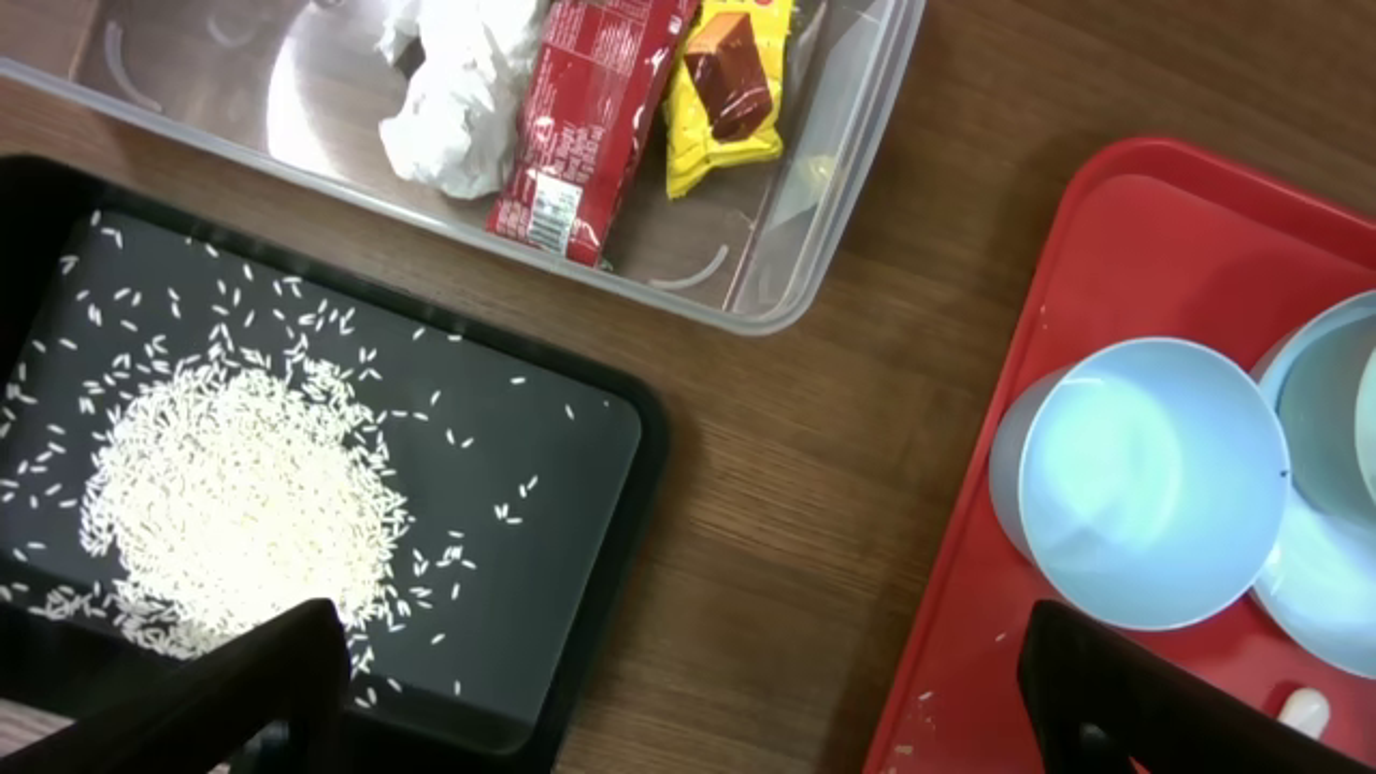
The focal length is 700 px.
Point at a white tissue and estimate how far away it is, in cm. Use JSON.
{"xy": [450, 87], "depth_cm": 24.4}
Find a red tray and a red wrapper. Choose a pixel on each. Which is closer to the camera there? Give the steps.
Red tray: pixel (1119, 237), depth ≈ 32.6 cm
Red wrapper: pixel (585, 119), depth ≈ 26.0 cm
Comparison: 26.0 < 32.6
Answer: red wrapper
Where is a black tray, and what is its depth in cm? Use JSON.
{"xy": [581, 431], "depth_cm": 30.0}
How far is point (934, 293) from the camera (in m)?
0.320
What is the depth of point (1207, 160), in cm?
31.7
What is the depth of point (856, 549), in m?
0.317
